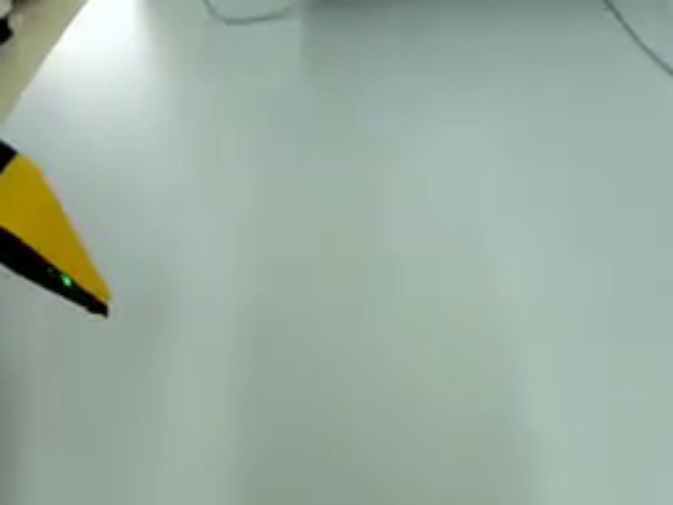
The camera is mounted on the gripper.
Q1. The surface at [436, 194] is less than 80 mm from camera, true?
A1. no

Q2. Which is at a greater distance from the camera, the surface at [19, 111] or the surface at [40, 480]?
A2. the surface at [19, 111]

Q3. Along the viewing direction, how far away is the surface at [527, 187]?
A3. 201 mm

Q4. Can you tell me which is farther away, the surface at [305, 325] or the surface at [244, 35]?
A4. the surface at [244, 35]

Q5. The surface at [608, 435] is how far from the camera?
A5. 138 mm

